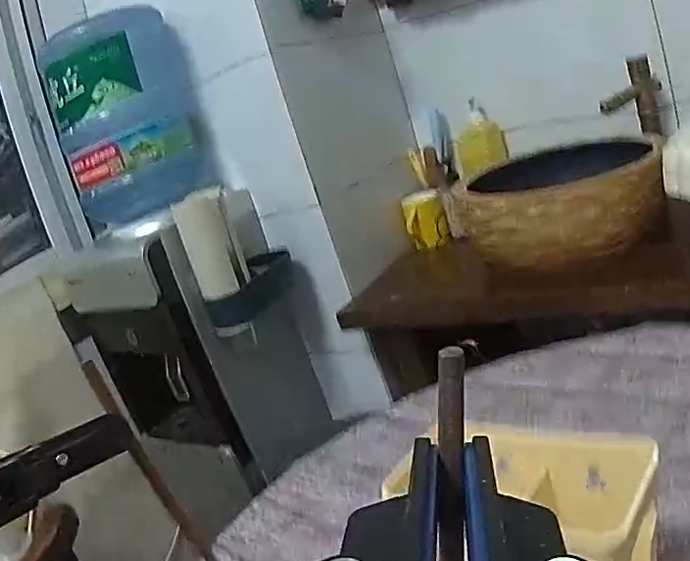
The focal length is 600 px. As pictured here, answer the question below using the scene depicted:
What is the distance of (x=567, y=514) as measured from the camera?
0.322 meters

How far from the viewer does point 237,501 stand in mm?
1151

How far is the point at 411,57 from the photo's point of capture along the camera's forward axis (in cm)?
130.1

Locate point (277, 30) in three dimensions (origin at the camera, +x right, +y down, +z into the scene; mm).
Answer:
(-134, -451, 1032)

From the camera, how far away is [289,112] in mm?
1049

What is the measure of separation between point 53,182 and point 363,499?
1.013 m

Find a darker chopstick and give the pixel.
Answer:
(450, 406)

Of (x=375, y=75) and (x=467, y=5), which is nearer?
(x=467, y=5)

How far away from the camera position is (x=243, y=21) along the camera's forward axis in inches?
39.90

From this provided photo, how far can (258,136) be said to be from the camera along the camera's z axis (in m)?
1.105

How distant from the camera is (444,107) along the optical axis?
1310 mm

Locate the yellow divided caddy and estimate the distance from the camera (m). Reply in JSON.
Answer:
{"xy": [619, 484], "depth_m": 0.294}

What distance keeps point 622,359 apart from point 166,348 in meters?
0.776

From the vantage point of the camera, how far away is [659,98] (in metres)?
1.043

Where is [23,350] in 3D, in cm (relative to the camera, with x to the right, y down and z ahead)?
(-65.7, 13.2, 108.9)

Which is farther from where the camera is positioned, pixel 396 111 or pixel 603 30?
pixel 396 111

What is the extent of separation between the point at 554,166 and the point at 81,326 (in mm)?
1014

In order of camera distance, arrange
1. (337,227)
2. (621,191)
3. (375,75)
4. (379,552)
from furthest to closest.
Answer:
(375,75), (337,227), (621,191), (379,552)

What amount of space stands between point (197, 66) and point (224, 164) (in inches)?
8.09
